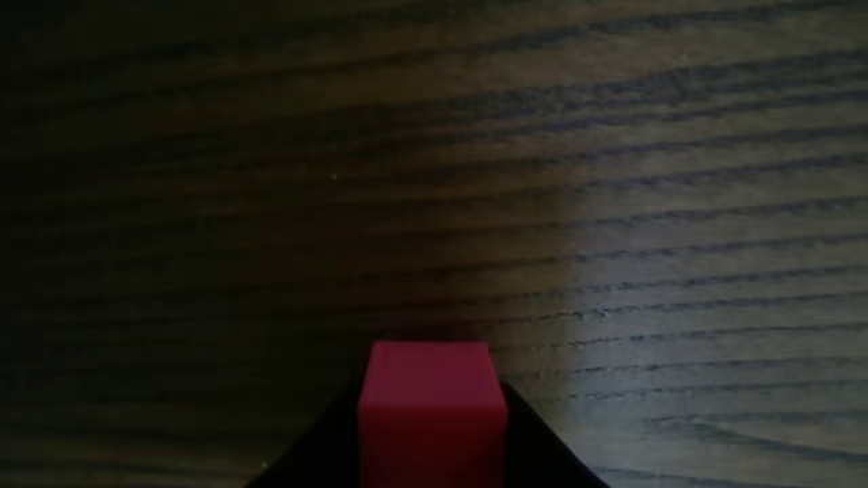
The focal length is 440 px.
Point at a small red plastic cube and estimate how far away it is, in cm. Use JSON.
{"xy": [431, 404], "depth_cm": 7.4}
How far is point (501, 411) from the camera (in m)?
0.074
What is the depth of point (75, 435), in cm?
10.3
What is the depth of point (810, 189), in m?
0.096
